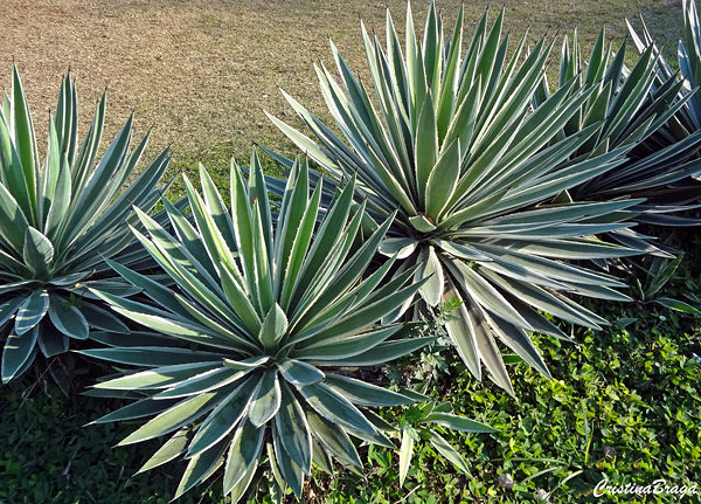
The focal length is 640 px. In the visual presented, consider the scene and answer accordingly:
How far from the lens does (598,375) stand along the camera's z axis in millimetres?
3023

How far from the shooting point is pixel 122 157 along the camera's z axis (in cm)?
312

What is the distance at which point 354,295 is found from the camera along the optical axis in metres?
2.31

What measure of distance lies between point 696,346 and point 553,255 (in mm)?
936

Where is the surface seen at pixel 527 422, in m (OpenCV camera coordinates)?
(0.78, 0.75, 2.79)

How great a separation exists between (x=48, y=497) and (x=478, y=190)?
220 cm

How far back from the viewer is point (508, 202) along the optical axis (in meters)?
2.89

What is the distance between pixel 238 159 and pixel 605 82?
238 centimetres

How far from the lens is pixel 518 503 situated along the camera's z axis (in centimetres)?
255

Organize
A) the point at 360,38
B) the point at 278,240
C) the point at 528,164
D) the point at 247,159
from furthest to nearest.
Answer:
the point at 360,38 → the point at 247,159 → the point at 528,164 → the point at 278,240

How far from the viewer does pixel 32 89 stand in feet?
16.3

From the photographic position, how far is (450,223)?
2852mm

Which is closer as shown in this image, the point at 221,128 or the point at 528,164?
the point at 528,164

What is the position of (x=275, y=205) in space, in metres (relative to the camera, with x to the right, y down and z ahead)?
(-0.37, -0.23, 3.13)

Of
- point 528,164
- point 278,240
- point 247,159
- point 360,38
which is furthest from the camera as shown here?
point 360,38

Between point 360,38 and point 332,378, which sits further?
point 360,38

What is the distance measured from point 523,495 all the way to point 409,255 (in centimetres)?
110

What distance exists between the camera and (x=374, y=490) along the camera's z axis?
8.31 feet

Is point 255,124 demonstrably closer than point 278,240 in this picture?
No

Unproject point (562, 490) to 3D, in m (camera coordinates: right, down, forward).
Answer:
(0.87, 0.97, 2.60)

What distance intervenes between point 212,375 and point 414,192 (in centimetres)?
134

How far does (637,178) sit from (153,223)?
2562mm

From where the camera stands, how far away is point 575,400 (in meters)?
2.91
